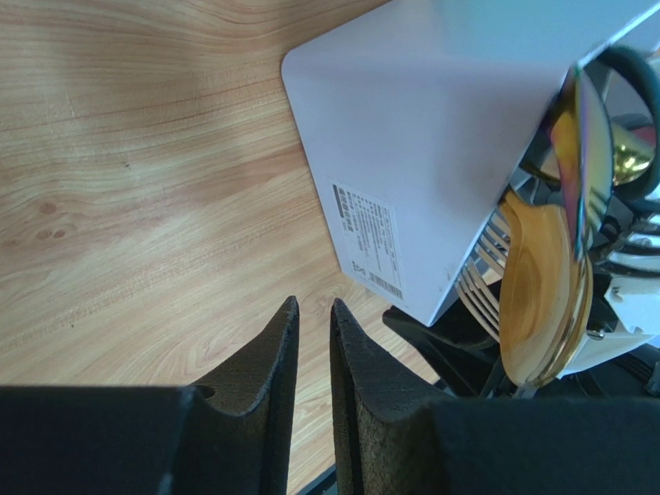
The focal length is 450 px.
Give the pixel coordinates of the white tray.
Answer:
[428,113]

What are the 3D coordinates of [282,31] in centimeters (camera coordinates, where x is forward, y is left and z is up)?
(20.6, 2.2, 10.0)

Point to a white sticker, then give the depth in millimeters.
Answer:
[369, 243], 237 millimeters

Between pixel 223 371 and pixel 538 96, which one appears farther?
pixel 538 96

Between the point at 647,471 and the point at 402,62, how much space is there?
0.494 ft

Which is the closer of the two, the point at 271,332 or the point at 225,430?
the point at 225,430

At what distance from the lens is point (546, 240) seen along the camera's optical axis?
0.146m

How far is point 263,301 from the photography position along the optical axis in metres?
0.257

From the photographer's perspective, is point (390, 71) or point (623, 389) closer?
point (390, 71)

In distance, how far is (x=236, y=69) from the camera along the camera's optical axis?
7.82 inches

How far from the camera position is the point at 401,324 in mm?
278

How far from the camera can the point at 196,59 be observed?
0.185 m

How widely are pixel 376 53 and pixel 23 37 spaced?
0.123 metres

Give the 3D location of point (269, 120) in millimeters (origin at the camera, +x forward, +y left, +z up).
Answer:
(219, 30, 62)

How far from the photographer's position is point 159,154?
0.190 meters

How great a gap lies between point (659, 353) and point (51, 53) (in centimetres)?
27.6

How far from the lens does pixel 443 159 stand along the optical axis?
163 mm

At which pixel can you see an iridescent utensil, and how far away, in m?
(583,144), 0.122 m

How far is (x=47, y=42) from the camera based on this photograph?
0.151 metres

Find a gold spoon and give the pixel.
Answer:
(542, 299)
